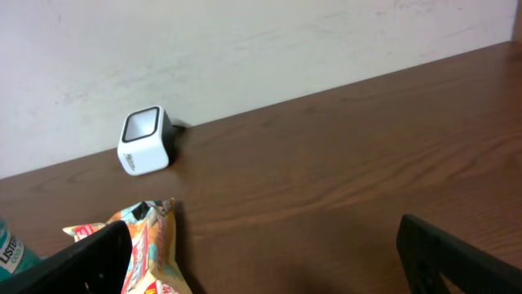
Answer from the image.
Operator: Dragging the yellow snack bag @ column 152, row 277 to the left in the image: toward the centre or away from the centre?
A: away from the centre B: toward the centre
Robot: A: away from the centre
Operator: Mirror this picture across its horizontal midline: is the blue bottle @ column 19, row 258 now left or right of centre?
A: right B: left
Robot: B: left
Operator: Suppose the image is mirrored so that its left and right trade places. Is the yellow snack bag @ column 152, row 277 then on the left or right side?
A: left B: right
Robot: B: right
